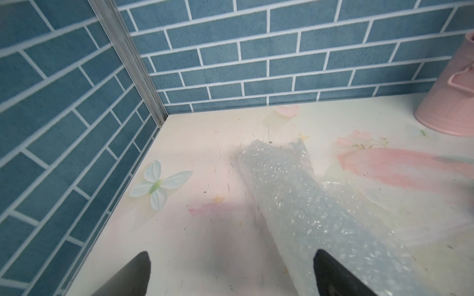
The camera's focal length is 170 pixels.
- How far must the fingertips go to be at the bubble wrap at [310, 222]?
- Around 85 mm
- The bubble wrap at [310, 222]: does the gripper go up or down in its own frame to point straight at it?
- Down
